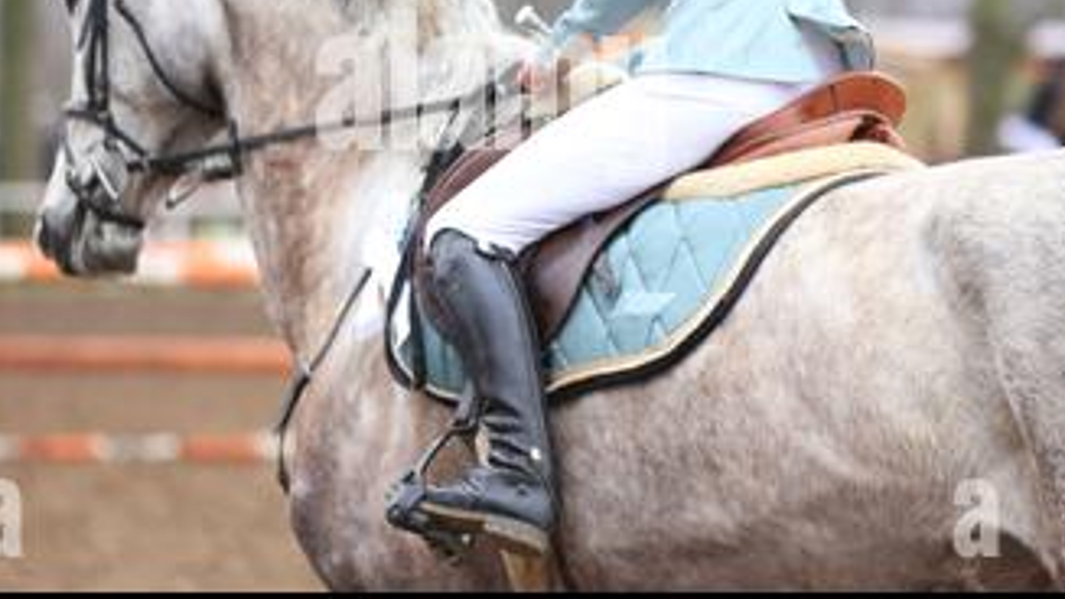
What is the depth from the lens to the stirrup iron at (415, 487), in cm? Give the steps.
Opposite edges: (457, 402), (460, 557)
Real size parallel to the image plane ≈ 33.0 cm
Size in pixels = sqrt((460 - 457)^2 + (557 - 402)^2) = 155 px
Focal length ≈ 2320 px
Depth = focal length * real size / size in pixels = 2320 * 33.0 / 155 = 493.9 cm
